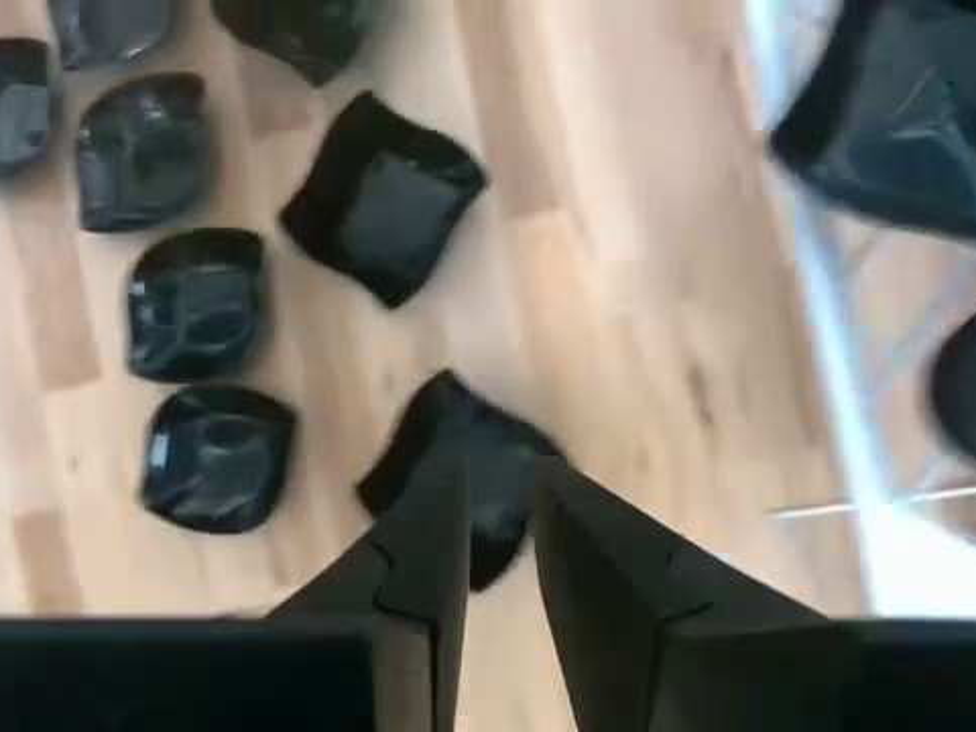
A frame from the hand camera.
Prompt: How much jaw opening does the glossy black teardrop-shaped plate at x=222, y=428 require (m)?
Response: ~0.084 m

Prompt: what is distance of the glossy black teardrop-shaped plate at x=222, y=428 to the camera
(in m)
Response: ~0.373 m

